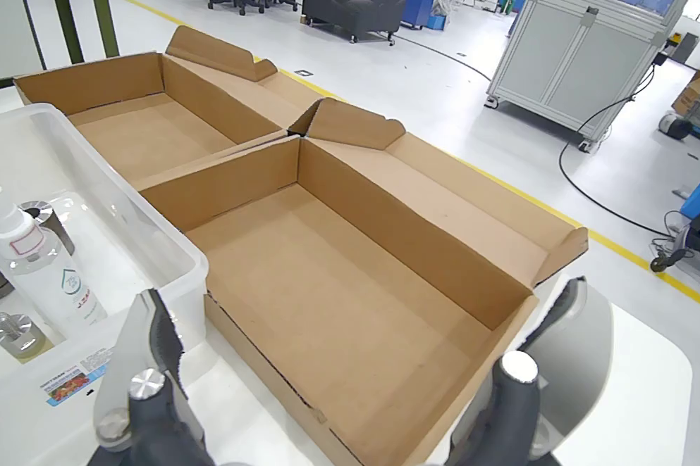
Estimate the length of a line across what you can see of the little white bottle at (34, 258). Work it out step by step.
Actual size ~ 4.1 cm
Edge pixels: (9, 280), (58, 238)
Apparent size = sqrt((58 - 9)**2 + (280 - 238)**2) = 65 px
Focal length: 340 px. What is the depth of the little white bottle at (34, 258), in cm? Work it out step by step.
Distance from the camera = focal length * actual size / apparent size = 340 * 4.1 / 65 = 21.4 cm
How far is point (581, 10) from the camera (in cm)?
221.7
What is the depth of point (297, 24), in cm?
364.4
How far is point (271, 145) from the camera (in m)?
0.399
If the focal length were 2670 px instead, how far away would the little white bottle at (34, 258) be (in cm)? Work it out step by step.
Distance from the camera = focal length * actual size / apparent size = 2670 * 4.1 / 65 = 168.4 cm
